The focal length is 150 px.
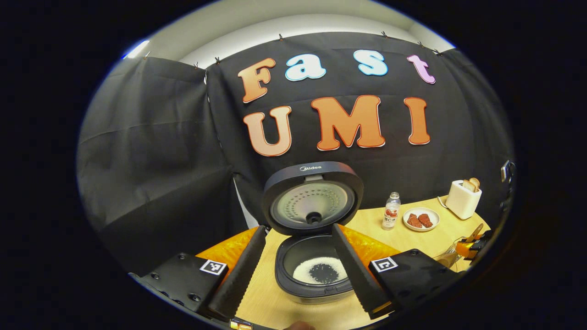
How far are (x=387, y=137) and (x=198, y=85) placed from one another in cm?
133.4

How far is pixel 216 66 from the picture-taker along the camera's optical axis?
83.9cm

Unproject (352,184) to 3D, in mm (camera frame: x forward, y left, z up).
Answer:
(263, -112, -37)

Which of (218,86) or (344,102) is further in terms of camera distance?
(218,86)

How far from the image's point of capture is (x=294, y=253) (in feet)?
1.127

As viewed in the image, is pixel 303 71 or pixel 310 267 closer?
pixel 310 267

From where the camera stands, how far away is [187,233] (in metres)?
0.547

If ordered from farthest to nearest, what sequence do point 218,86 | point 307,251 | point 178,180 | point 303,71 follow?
point 218,86
point 303,71
point 178,180
point 307,251

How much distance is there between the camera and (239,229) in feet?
3.317

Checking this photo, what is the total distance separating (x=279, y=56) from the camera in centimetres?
67.9

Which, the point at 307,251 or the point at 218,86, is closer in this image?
the point at 307,251

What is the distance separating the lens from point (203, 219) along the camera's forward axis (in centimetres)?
68.7

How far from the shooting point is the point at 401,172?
601 mm

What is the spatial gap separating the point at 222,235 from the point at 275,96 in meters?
1.077

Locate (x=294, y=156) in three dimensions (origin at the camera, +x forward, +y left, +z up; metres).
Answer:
(0.831, -0.005, 0.070)

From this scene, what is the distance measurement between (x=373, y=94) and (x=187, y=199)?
1.132 meters

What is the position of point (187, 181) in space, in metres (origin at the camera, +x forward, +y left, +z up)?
(0.631, 0.568, -0.090)

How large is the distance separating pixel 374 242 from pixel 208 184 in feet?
2.972

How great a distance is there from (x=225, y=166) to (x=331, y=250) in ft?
2.941

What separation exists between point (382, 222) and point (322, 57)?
3.418 feet

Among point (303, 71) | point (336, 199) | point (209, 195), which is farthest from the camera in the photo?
point (209, 195)

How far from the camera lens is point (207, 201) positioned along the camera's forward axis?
75.2 cm

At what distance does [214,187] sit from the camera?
82.6cm
